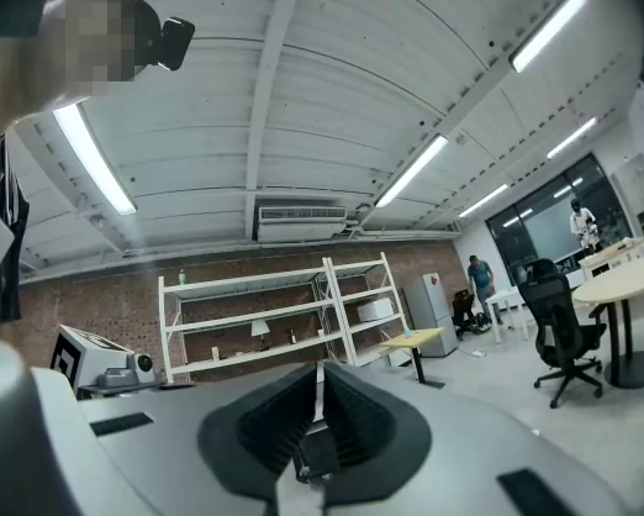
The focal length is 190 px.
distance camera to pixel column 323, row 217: 9 feet
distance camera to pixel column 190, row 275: 8 feet
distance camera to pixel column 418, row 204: 12 feet
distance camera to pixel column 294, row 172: 7 feet
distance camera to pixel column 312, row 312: 10 feet
